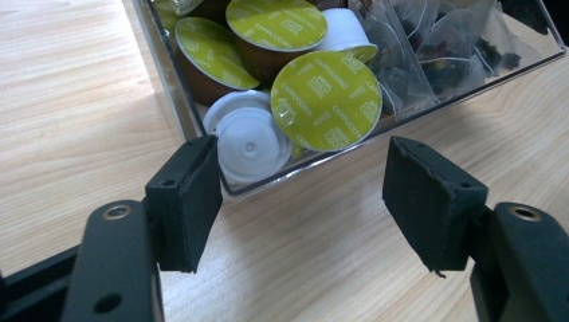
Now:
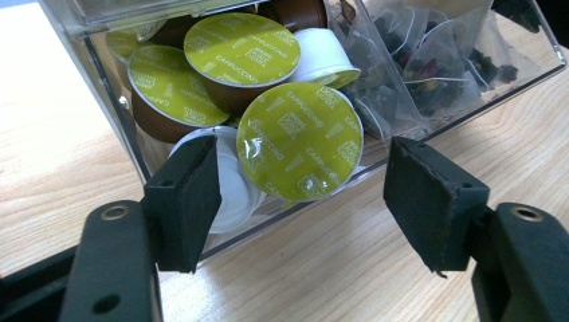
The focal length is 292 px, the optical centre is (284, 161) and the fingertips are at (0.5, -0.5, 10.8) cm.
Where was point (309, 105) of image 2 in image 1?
[335, 70]
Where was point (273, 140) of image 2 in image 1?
[303, 98]
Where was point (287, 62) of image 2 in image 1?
[316, 33]
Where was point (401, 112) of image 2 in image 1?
[413, 89]
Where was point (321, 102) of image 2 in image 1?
[346, 68]
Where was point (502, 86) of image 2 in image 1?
[506, 72]
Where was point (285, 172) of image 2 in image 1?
[313, 125]
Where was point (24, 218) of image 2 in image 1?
[64, 175]
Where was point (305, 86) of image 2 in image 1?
[331, 54]
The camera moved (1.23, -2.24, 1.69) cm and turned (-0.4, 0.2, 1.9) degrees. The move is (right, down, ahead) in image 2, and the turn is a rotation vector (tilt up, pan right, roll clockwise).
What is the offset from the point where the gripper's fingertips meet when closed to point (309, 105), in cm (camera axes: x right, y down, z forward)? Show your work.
In image 1: (335, 70)
Lens distortion: small
Corrected for the turn = (335, 70) rotated by (0.4, -0.2, -1.9) degrees = (331, 66)
Parallax in y = 66 − 105 = -39 px
Pixels from centre = 66 − 161 = -95 px
Depth = (focal length × move down − pixels from centre × move ahead) ÷ parallax = (292 × (-2.24) − (-95) × 1.69) ÷ (-39) = (-654.08 − (-160.55)) ÷ (-39) = -493.53 ÷ (-39) = 12.7 cm
Right of the camera = (x − centre x) × depth ÷ focal length = (309 − 284) × 12.7 ÷ 292 = 1.1 cm
Down from the camera = (y − centre y) × depth ÷ focal length = (105 − 161) × 12.7 ÷ 292 = -2.4 cm
From the fingertips = (right, down, depth) − fingertips = (1.1, -2.4, 12.7) − (0.5, -0.5, 10.8) = (0.6, -1.9, 1.9) cm
Between the fingers? no
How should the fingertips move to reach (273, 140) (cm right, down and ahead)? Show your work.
In image 1: (303, 98)
Lens distortion: small
Corrected for the turn = (303, 98) rotated by (0.4, -0.2, -1.9) degrees = (300, 95)
Parallax in y = 95 − 140 = -45 px
Pixels from centre = 95 − 161 = -66 px
Depth = (focal length × move down − pixels from centre × move ahead) ÷ parallax = (292 × (-2.24) − (-66) × 1.69) ÷ (-45) = (-654.08 − (-111.54)) ÷ (-45) = -542.54 ÷ (-45) = 12.1 cm
Right of the camera = (x − centre x) × depth ÷ focal length = (273 − 284) × 12.1 ÷ 292 = -0.5 cm
Down from the camera = (y − centre y) × depth ÷ focal length = (140 − 161) × 12.1 ÷ 292 = -0.9 cm
From the fingertips = (right, down, depth) − fingertips = (-0.5, -0.9, 12.1) − (0.5, -0.5, 10.8) = (-1.0, -0.4, 1.3) cm
Between the fingers? maybe
